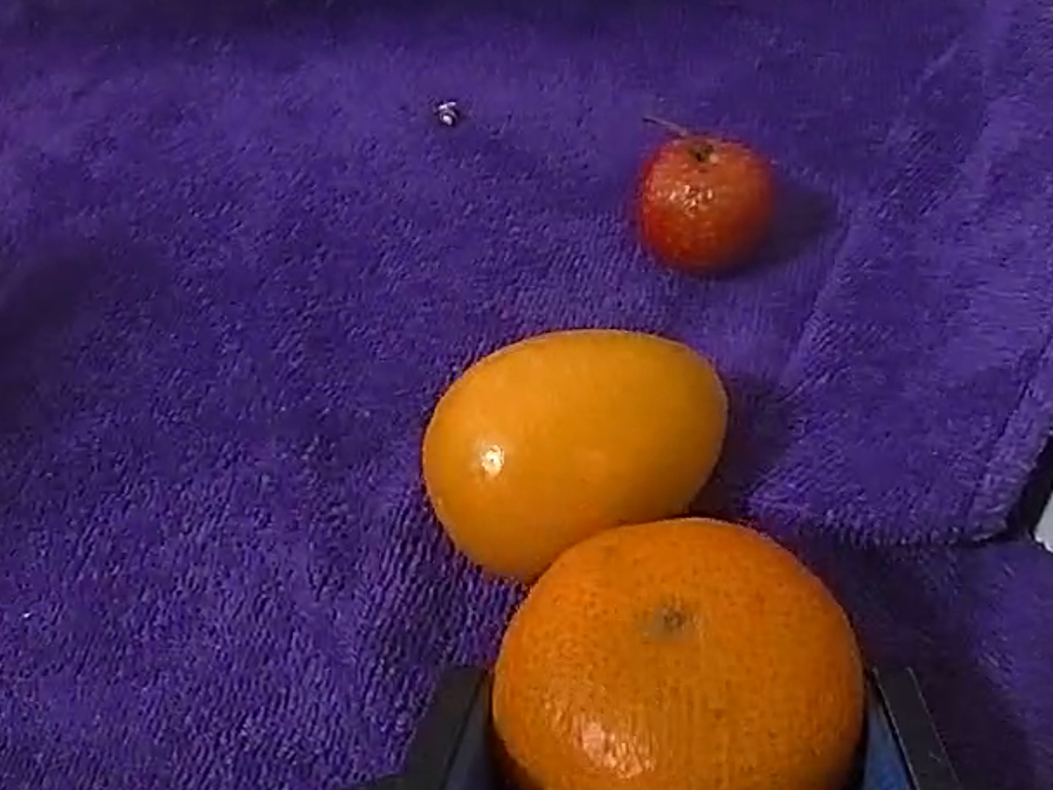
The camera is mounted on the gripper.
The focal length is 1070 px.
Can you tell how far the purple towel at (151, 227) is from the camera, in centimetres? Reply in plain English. Close to 19.0 cm.
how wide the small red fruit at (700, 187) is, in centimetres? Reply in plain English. It's about 2.2 cm across.
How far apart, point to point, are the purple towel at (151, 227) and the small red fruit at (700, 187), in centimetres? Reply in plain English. About 10.9 cm apart.
